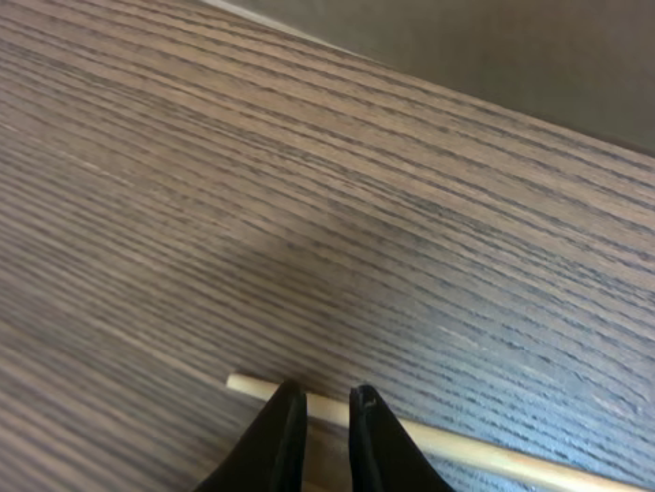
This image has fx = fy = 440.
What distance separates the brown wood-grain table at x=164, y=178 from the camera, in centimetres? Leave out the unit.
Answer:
16.1
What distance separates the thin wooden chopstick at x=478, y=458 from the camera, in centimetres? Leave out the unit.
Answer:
12.0
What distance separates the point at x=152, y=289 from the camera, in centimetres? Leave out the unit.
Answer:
14.7
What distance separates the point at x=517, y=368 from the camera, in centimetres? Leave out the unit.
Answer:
12.7
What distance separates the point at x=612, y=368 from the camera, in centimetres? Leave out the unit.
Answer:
12.5
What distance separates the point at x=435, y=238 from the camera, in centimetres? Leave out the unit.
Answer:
14.3
